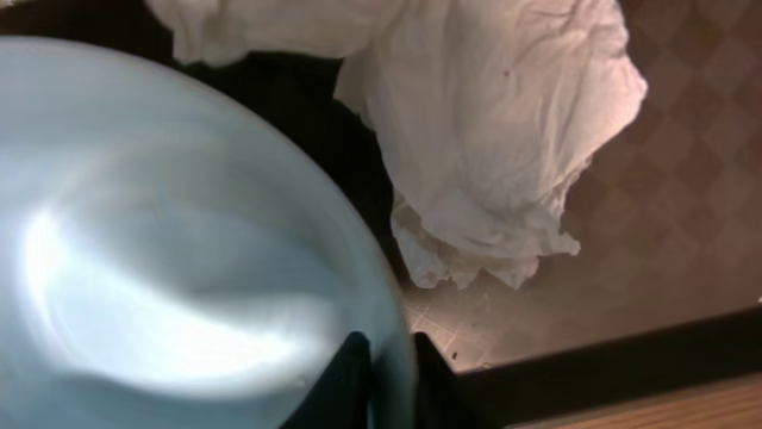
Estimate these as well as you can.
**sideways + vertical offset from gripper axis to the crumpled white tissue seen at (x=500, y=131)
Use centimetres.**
right by 2.6 centimetres and up by 5.2 centimetres

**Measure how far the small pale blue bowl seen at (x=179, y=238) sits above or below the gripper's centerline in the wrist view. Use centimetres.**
up by 2.0 centimetres

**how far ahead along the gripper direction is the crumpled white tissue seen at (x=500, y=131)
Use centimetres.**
around 1.2 centimetres

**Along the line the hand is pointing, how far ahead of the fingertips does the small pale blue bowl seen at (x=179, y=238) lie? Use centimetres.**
around 2.1 centimetres

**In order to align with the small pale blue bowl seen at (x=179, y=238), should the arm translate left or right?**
left

